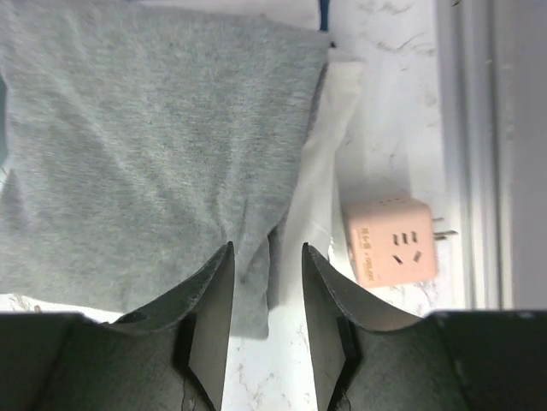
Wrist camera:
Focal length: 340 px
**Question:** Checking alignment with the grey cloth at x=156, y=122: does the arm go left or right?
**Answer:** left

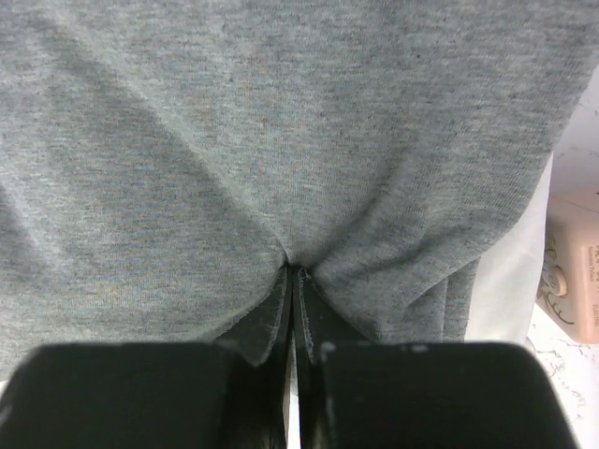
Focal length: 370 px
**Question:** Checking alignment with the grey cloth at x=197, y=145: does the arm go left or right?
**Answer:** left

